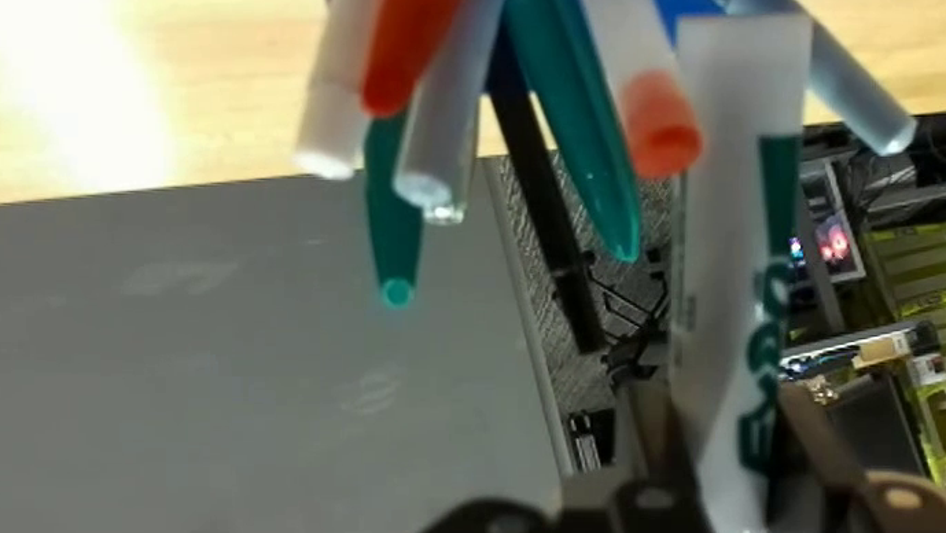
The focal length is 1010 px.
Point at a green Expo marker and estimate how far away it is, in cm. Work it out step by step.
Position in the image: (732, 302)
Opposite edges: (682, 288), (790, 290)
Span in the image = √((790 − 682)² + (290 − 288)²) = 108 px
Physical span ≈ 1.6 cm
Depth = focal length × physical span / span in the image = 1010 × 1.6 / 108 = 15.0 cm
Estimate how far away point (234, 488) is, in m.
1.246
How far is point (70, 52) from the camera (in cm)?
31.1
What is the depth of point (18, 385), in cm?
105.6
